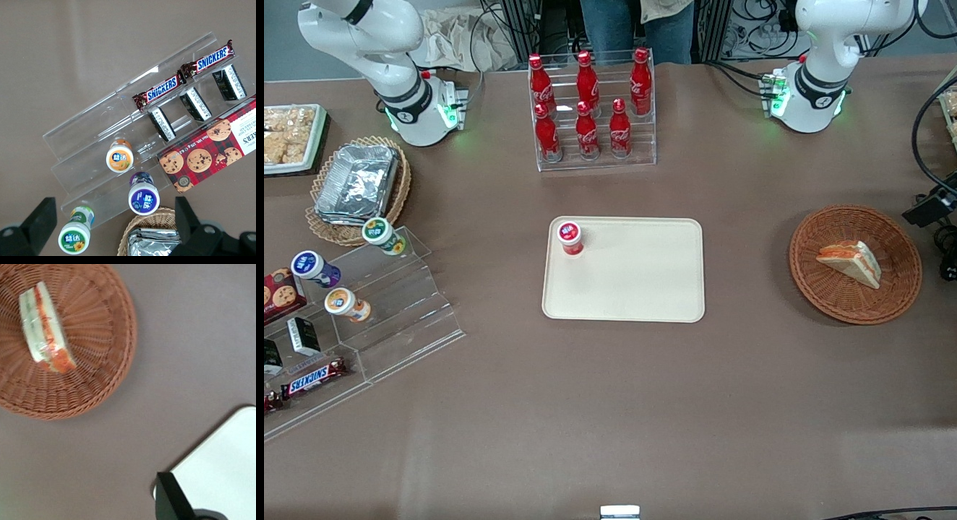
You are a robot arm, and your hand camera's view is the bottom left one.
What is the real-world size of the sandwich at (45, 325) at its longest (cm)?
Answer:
Looks like 14.1 cm.
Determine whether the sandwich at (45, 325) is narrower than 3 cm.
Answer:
No.
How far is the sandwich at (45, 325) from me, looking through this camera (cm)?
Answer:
49.4 cm or so.
